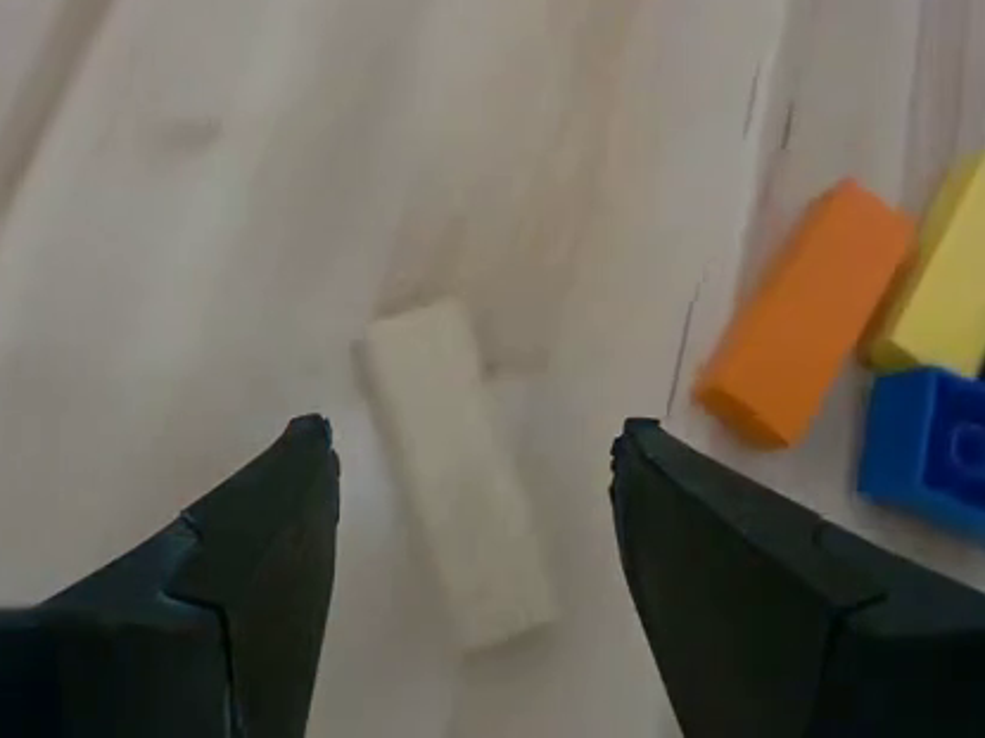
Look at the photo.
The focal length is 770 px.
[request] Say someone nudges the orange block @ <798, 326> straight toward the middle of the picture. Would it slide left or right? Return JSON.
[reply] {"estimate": "left"}
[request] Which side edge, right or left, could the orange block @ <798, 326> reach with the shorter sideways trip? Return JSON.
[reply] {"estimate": "right"}
